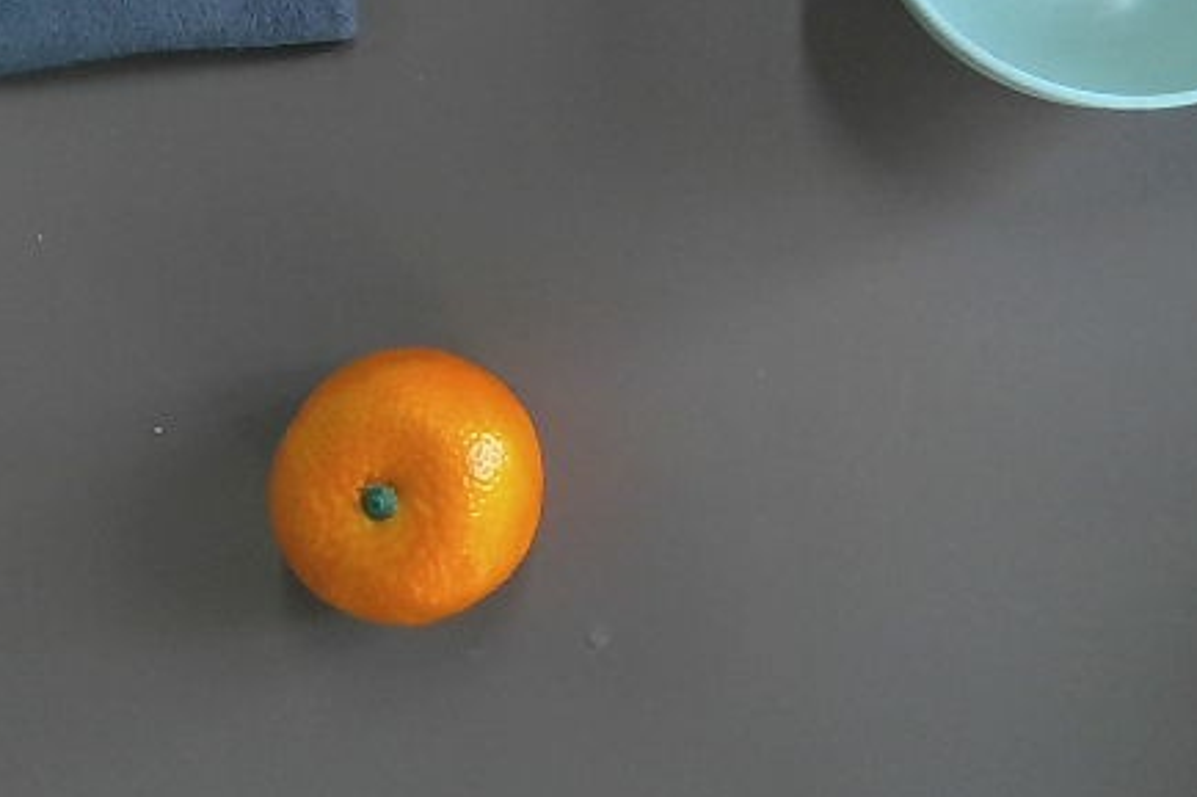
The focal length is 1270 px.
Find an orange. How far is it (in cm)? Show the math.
Position in the image: (406, 483)
Edges: (347, 610), (471, 363)
Size in the image = √((471 − 347)² + (610 − 363)²) = 276 px
Actual size ≈ 7.0 cm
Depth = focal length × actual size ÷ size in the image = 1270 × 7.0 ÷ 276 = 32.2 cm
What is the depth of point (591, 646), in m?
0.364
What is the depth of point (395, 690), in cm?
36.7
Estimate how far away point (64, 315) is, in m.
0.381
